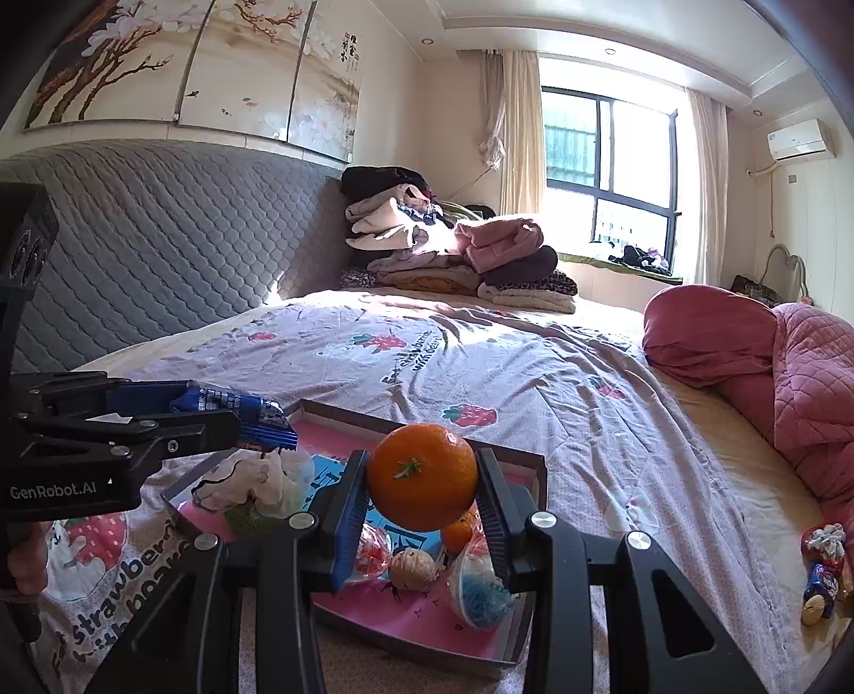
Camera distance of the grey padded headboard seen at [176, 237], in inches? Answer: Maybe 25.1 in.
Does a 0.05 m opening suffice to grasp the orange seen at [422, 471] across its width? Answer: yes
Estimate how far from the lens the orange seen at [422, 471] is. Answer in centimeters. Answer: That's 9.7 cm.
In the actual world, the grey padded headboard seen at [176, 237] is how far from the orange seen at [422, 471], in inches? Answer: Roughly 37.2 in in a straight line.
